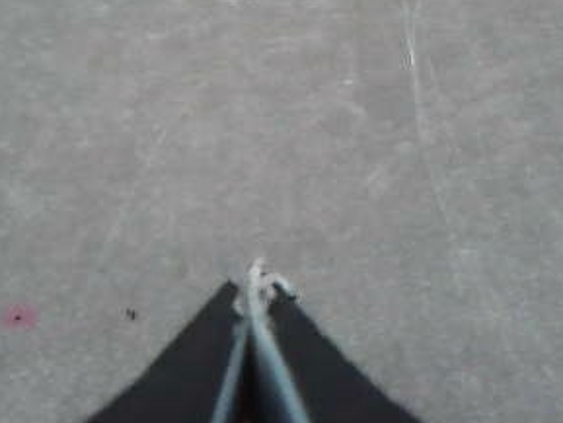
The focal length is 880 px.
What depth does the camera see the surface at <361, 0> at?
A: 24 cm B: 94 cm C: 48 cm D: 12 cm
C
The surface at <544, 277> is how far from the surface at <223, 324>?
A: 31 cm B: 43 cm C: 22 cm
C
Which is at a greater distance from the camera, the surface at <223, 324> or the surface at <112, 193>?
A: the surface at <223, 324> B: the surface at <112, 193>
B
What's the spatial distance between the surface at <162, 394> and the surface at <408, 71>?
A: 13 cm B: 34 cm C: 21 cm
B
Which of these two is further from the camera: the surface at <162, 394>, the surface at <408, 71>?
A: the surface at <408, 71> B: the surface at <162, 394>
A
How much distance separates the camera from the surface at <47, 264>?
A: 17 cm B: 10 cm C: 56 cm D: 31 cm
D
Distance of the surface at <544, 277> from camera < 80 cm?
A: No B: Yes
B
